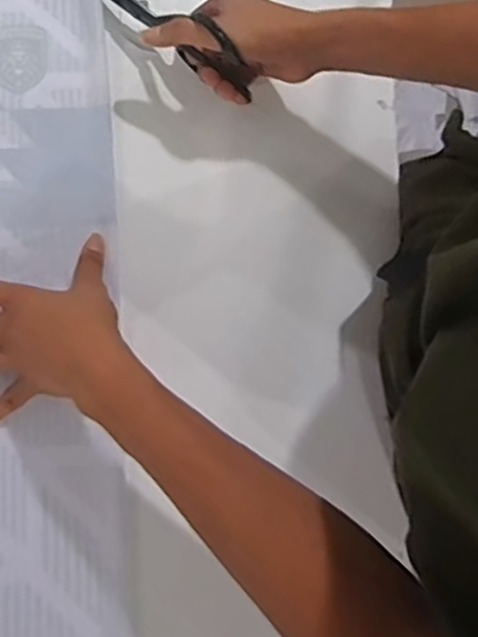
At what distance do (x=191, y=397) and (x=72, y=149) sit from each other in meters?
0.226

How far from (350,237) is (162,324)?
18.2 cm

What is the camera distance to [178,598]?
1.909 feet

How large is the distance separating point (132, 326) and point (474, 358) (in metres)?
0.272

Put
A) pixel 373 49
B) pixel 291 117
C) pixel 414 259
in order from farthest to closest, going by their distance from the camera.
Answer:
pixel 291 117 → pixel 414 259 → pixel 373 49

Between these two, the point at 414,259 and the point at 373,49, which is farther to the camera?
the point at 414,259

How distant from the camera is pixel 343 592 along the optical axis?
42.1 centimetres

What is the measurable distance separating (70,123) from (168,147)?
0.089 m

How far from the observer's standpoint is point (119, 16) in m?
0.559

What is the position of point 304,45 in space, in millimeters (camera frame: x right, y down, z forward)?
(50, -203, 485)

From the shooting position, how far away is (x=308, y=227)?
1.972ft

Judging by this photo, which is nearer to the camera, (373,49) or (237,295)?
(373,49)

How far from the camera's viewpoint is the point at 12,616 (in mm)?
547

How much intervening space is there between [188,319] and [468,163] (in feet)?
0.817

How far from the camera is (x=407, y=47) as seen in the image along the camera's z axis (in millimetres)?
475

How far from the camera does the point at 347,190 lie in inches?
24.16

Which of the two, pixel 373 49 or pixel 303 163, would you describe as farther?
pixel 303 163

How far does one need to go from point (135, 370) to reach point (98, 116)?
0.790 ft

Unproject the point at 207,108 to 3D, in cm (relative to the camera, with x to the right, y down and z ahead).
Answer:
(-2.7, -18.7, 58.2)

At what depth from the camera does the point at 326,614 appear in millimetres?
415

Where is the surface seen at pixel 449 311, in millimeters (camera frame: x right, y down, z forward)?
(110, -9, 401)

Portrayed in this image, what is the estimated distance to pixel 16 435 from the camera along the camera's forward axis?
54.2 centimetres

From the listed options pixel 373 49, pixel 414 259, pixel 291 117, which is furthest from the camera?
pixel 291 117
